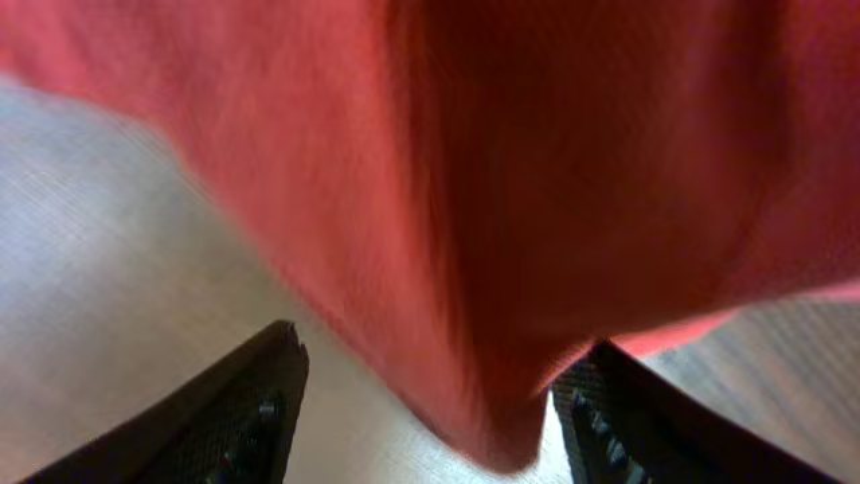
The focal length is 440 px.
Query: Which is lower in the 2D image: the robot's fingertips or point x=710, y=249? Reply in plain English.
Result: In the 2D image, the robot's fingertips appear lower than point x=710, y=249.
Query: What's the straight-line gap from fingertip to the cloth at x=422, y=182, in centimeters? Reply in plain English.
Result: My estimate: 4.7 centimeters.
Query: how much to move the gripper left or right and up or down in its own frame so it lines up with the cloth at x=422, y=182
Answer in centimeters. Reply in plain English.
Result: It's 0.1 centimeters to the left and 4.4 centimeters up in the gripper's frame.
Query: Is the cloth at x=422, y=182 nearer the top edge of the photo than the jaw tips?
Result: Yes.
